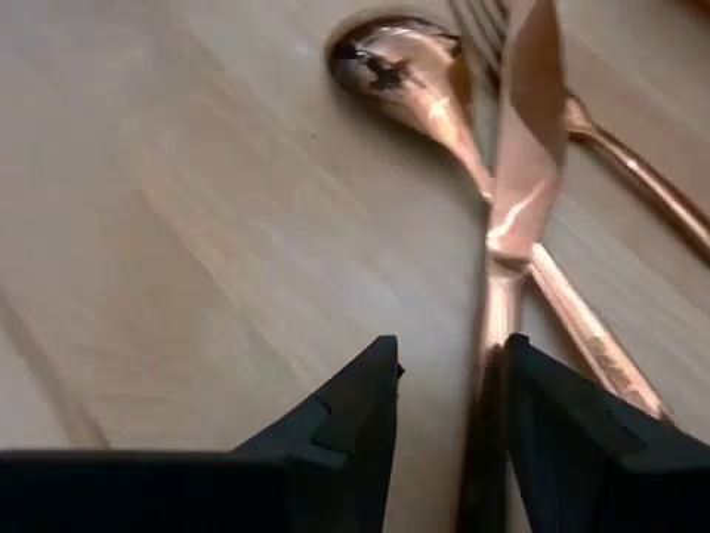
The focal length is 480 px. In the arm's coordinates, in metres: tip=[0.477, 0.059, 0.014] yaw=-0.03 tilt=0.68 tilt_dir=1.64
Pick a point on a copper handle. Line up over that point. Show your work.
Copper handle: at (491, 372)
Spot straight below the gripper: (449, 362)
Gap right in the picture ≈ 0.011 m
Gap up in the picture ≈ -0.004 m
Picture right, in the arm's axes = (cos(yaw), sin(yaw)) = (cos(-0.03), sin(-0.03)) = (1.000, -0.030)
Picture up, in the arm's axes = (-sin(yaw), cos(yaw)) = (0.030, 1.000)
Move = gap right × picture right + gap up × picture up = 0.011 × (1.000, -0.030) + (-0.004) × (0.030, 1.000) = (0.011, -0.004) m
New position = tip + move = (0.477, 0.059) + (0.011, -0.004) = (0.488, 0.055) m
Length of the move = √(0.011² + (-0.004)²) = 0.012 m
Lined up already (within 0.02 m)? 0.012 < 0.02, so yes
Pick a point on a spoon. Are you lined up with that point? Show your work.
Spoon: at (392, 62)
Spot straight below the gripper: (449, 362)
Gap right in the picture ≈ -0.016 m
Gap up in the picture ≈ 0.090 m
Picture right, in the arm's axes = (cos(yaw), sin(yaw)) = (cos(-0.03), sin(-0.03)) = (1.000, -0.030)
Picture up, in the arm's axes = (-sin(yaw), cos(yaw)) = (0.030, 1.000)
Move = gap right × picture right + gap up × picture up = -0.016 × (1.000, -0.030) + 0.090 × (0.030, 1.000) = (-0.013, 0.090) m
New position = tip + move = (0.477, 0.059) + (-0.013, 0.090) = (0.464, 0.149) m
Length of the move = √((-0.013)² + 0.090²) = 0.091 m
Lined up (within 0.02 m)? 0.091 ≥ 0.02, so no
